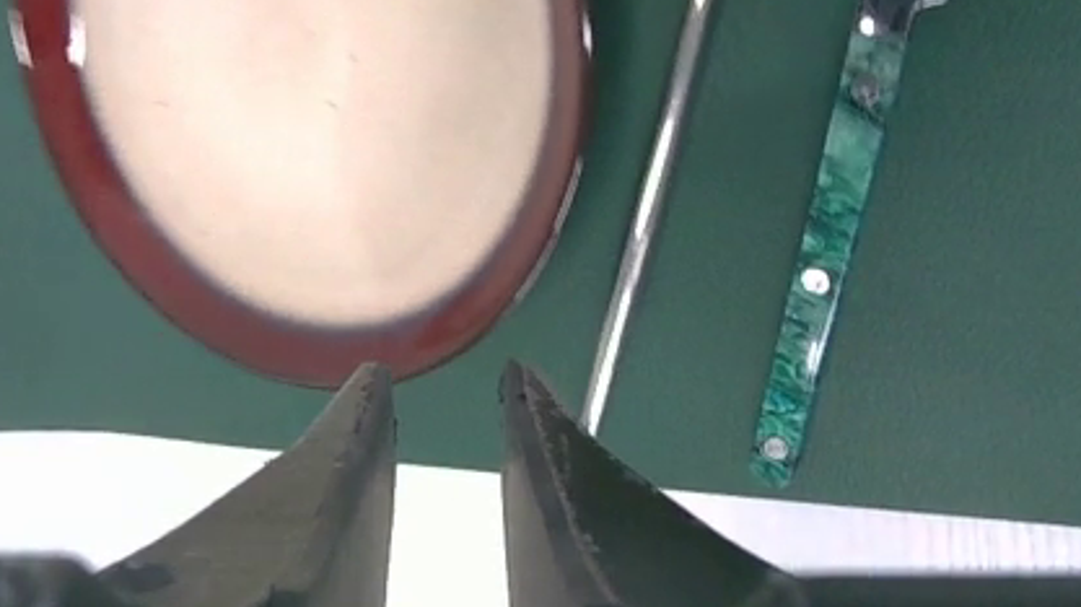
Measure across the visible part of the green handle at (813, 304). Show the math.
Actual span ≈ 11.3 cm
Opposite edges: (769, 482), (881, 34)
Span in pixels = √((881 - 769)² + (482 - 34)²) = 462 px
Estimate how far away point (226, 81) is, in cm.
30.6
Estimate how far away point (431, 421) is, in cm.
31.9
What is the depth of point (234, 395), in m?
0.361
